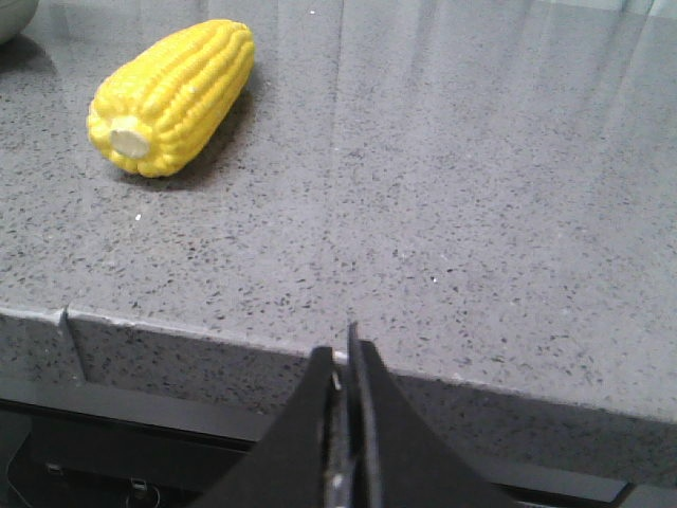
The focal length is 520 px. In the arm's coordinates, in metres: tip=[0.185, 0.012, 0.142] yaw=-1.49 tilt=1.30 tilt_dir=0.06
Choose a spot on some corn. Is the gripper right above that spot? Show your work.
Corn: at (156, 111)
Where the gripper would land: (338, 486)
Offset right in the picture ≈ -0.081 m
Offset up in the picture ≈ 0.141 m
Picture right, in the arm's axes = (cos(yaw), sin(yaw)) = (cos(-1.49), sin(-1.49)) = (0.081, -0.997)
Picture up, in the arm's axes = (-sin(yaw), cos(yaw)) = (0.997, 0.081)
Move = offset right × picture right + offset up × picture up = -0.081 × (0.081, -0.997) + 0.141 × (0.997, 0.081) = (0.134, 0.092) m
New position = tip + move = (0.185, 0.012) + (0.134, 0.092) = (0.319, 0.104) m
Length of the move = √(0.134² + 0.092²) = 0.163 m
Lined up (within 0.02 m)? 0.163 ≥ 0.02, so no
